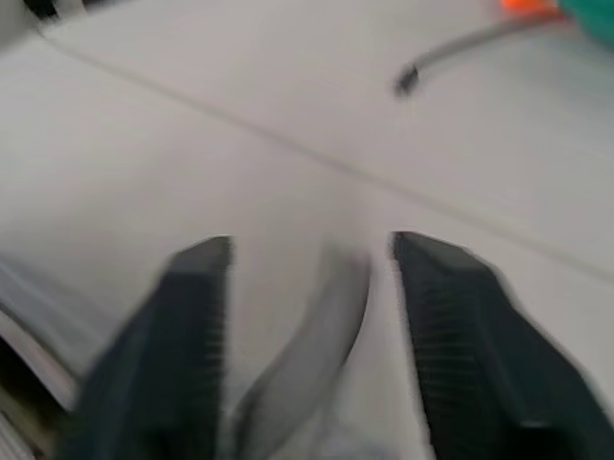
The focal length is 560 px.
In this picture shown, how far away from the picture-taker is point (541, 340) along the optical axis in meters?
0.070

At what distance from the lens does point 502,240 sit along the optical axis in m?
0.290

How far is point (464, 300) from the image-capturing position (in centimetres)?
7.4

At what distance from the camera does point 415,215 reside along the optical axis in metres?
0.316

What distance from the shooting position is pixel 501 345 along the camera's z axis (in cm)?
6.8

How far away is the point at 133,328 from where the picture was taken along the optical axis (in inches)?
2.83

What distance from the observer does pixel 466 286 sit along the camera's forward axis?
7.6cm

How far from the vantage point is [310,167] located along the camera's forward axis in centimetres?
37.4

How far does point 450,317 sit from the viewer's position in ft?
0.245
